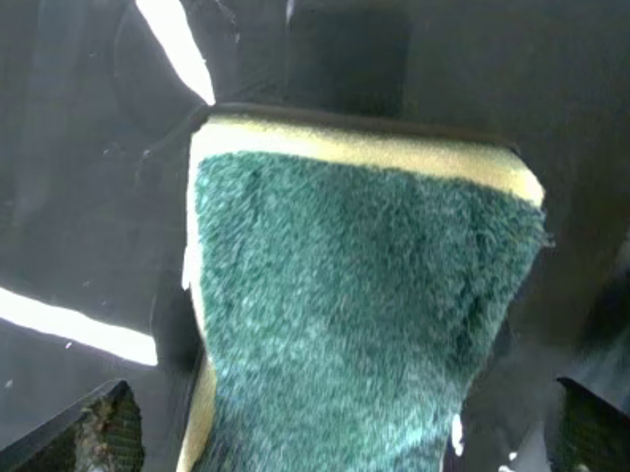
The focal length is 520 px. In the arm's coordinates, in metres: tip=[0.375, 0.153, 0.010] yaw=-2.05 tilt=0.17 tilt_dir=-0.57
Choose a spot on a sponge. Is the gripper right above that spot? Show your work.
Sponge: at (365, 232)
Going straight down, the gripper lands at: (338, 408)
Offset right in the image ≈ 0.003 m
Offset up in the image ≈ 0.038 m
Image right, in the arm's axes = (cos(yaw), sin(yaw)) = (cos(-2.05), sin(-2.05)) = (-0.461, -0.887)
Image up, in the arm's axes = (-sin(yaw), cos(yaw)) = (0.887, -0.461)
Move = offset right × image right + offset up × image up = 0.003 × (-0.461, -0.887) + 0.038 × (0.887, -0.461) = (0.032, -0.020) m
Target = tip + move = (0.375, 0.153) + (0.032, -0.020) = (0.407, 0.133) m
Length of the move = √(0.032² + (-0.020)²) = 0.038 m
Lined up (within 0.02 m)? 0.038 ≥ 0.02, so no
